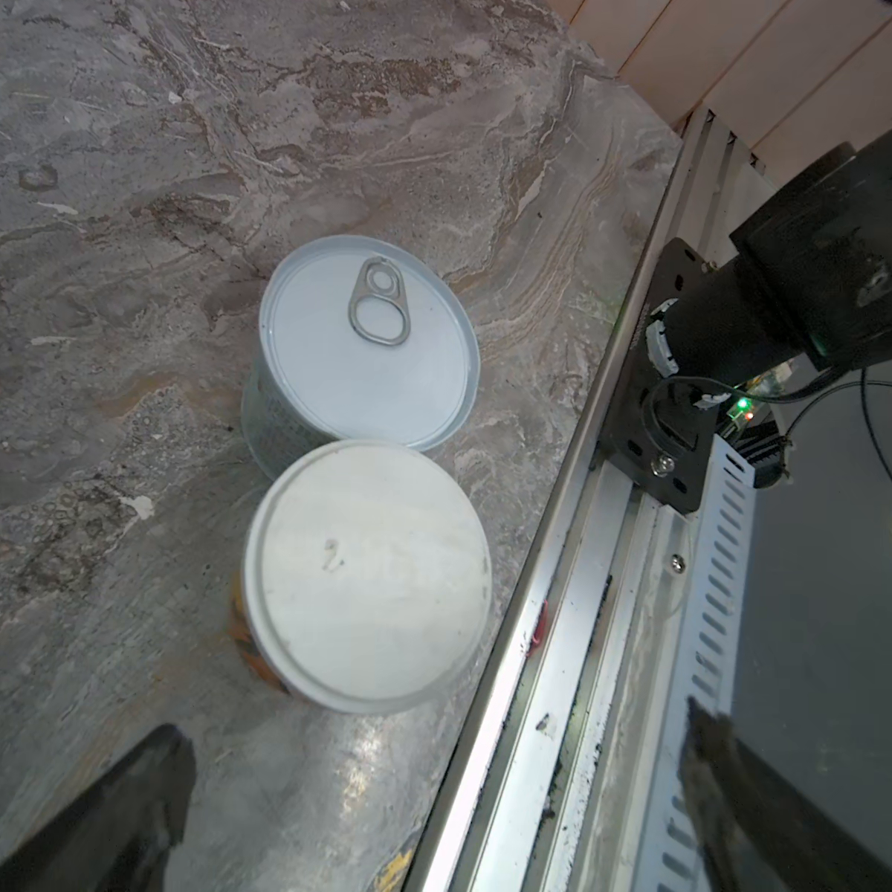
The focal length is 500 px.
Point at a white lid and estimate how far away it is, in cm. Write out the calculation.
Location: (369, 552)
Edge pixels: (243, 577), (490, 577)
Apparent size = 490 - 243 = 247 px
Real size ≈ 6.4 cm
Depth = focal length × real size / apparent size = 500 × 6.4 / 247 = 13.0 cm
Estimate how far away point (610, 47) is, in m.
0.49
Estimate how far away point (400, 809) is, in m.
0.18
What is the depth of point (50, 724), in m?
0.15
